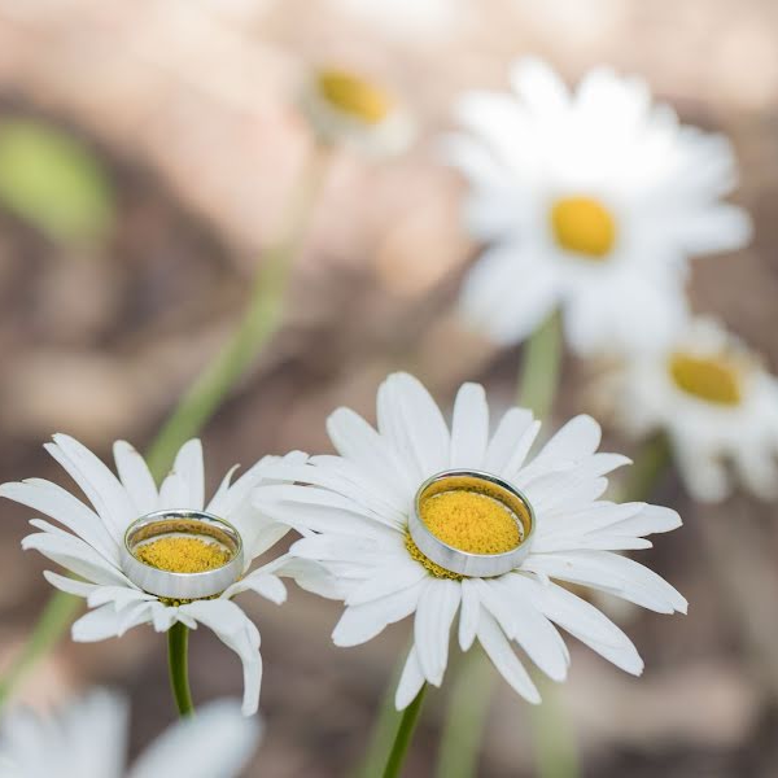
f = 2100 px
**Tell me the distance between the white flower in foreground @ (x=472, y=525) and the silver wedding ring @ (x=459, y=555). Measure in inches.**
0.3 inches.

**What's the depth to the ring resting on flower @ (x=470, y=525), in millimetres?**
346 millimetres.

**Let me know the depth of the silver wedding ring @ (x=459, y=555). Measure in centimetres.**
34.1 centimetres.

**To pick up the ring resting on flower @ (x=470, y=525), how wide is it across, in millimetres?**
21 millimetres.

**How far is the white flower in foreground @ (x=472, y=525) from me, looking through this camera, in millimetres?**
346 millimetres.

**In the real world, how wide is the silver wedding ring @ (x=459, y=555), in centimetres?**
2.0 centimetres.

